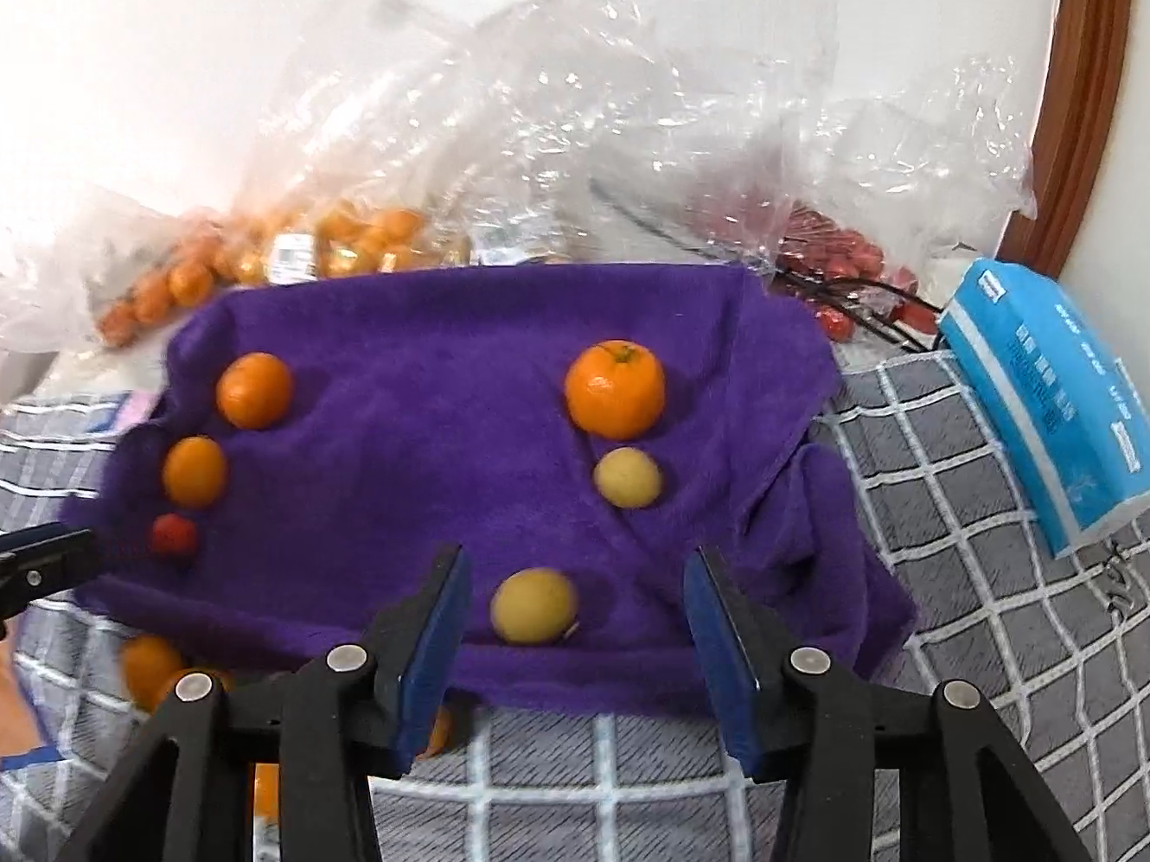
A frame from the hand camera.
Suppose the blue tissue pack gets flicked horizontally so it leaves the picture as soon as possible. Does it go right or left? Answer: right
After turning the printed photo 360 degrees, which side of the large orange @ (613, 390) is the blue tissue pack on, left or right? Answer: right
